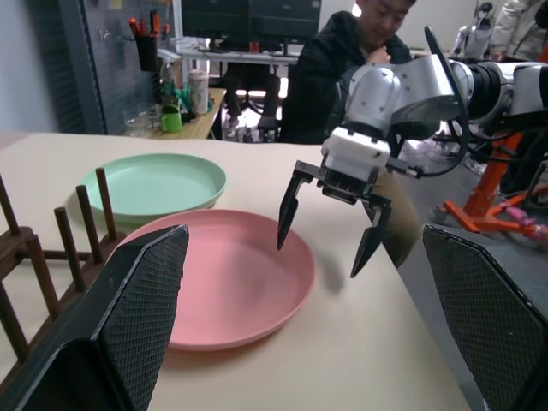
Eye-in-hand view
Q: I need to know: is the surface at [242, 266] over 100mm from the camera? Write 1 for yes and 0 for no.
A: 1
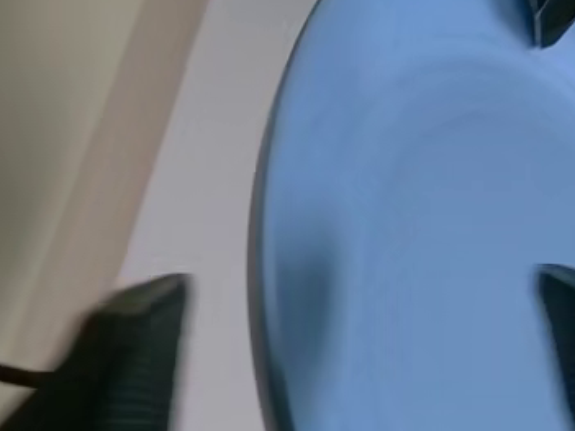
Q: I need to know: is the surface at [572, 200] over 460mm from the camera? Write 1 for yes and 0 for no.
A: 0
